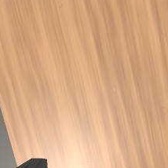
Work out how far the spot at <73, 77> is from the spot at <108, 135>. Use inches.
about 2.2 inches
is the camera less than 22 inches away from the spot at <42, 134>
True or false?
true
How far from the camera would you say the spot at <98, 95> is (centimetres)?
about 25.1 centimetres
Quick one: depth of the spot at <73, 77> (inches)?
about 10.0 inches
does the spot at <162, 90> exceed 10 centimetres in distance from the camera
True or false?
true
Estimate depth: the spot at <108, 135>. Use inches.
about 10.1 inches
